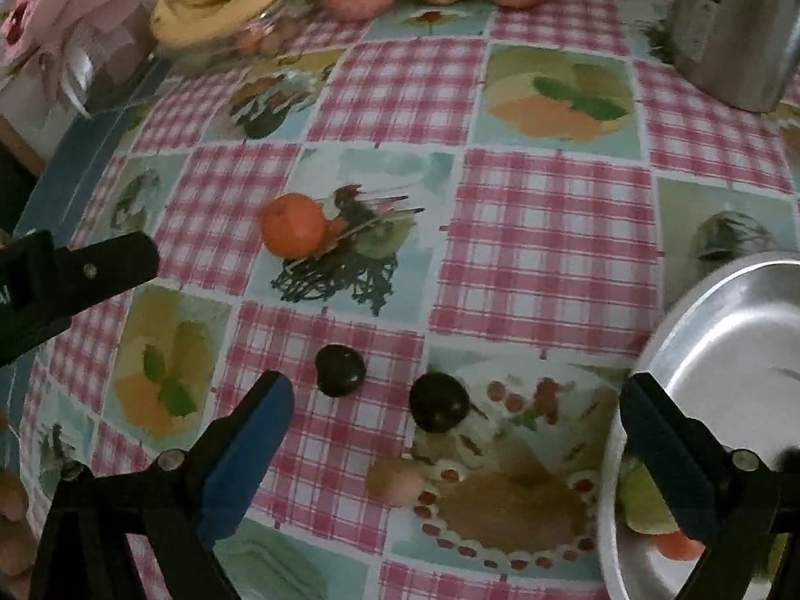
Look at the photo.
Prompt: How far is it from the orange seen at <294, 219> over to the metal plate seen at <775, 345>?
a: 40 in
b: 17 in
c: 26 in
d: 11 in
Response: d

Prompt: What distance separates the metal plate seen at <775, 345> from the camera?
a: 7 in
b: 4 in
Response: a

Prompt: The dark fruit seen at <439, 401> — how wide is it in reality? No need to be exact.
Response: 1 in

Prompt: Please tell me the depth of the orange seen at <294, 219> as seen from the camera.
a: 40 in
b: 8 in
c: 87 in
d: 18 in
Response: b

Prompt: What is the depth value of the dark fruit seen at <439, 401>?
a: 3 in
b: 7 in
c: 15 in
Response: b

